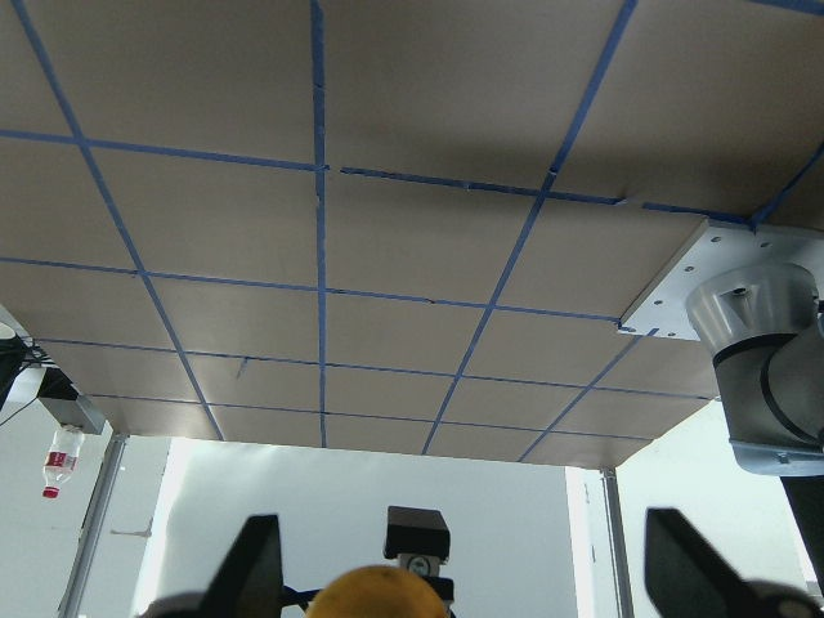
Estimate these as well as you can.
Looking at the gripper, is the cap off to its left or its right?
Answer: left
Quick check: fingertips to the cap, along the approach axis, how far? Spell it out.
Answer: seven centimetres
In the end effector frame, what up/down move lines me up with the cap? Spell it out.
Answer: down six centimetres
